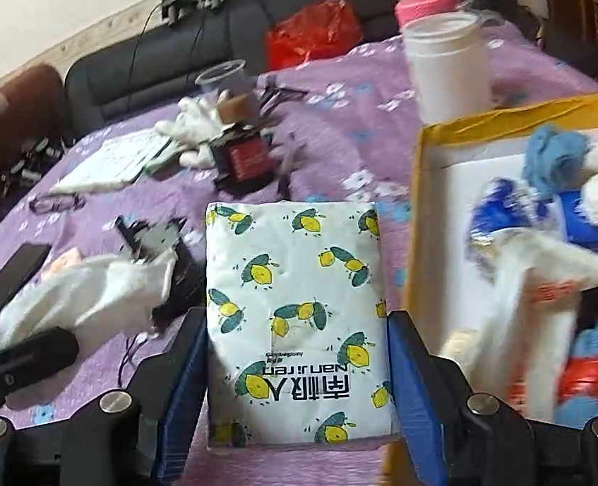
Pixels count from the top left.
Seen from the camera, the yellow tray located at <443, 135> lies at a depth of 35.6 cm.
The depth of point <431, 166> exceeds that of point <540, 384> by 19.3 cm.
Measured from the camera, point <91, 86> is 160.3 cm away.
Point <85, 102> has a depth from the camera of 162.5 cm.
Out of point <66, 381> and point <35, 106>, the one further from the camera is point <35, 106>.
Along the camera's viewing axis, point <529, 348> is 17.1 cm out.
